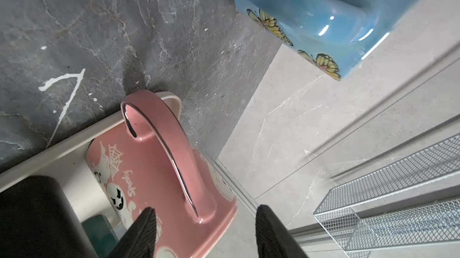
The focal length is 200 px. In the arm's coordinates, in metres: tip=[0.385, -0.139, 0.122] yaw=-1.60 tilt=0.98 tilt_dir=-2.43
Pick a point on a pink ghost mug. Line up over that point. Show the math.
Pink ghost mug: at (146, 165)
Going straight down, the gripper lands at: (85, 78)
Gap right in the picture ≈ -0.008 m, ignoring height (the point only appears right of the landing spot because of the viewpoint)
Gap up in the picture ≈ -0.044 m
Picture right, in the arm's axes = (cos(yaw), sin(yaw)) = (cos(-1.60), sin(-1.60)) = (-0.029, -1.000)
Picture up, in the arm's axes = (-sin(yaw), cos(yaw)) = (1.000, -0.029)
Move = gap right * picture right + gap up * picture up = -0.008 * (-0.029, -1.000) + (-0.044) * (1.000, -0.029) = (-0.044, 0.009) m
New position = tip + move = (0.385, -0.139) + (-0.044, 0.009) = (0.341, -0.130) m
Distance to move = sqrt((-0.044)^2 + 0.009^2) = 0.045 m
Lined up to begin with (within 0.02 m)? 0.045 >= 0.02, so no
